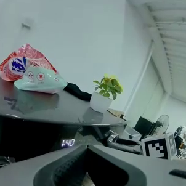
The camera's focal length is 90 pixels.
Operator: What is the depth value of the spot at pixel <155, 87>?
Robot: Roughly 3057 millimetres.
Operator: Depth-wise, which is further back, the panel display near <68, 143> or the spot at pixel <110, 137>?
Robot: The more distant is the spot at pixel <110, 137>.
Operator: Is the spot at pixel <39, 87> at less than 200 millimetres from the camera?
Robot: no
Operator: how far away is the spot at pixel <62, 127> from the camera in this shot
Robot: Roughly 172 millimetres.
